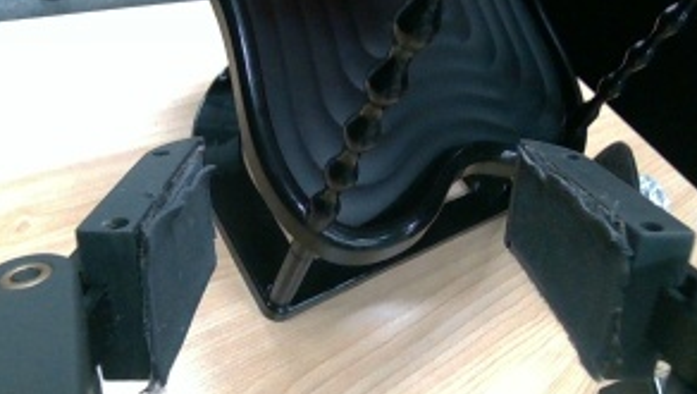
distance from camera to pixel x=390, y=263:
40 cm.
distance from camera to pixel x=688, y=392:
7 cm.
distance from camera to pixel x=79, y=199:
35 cm.
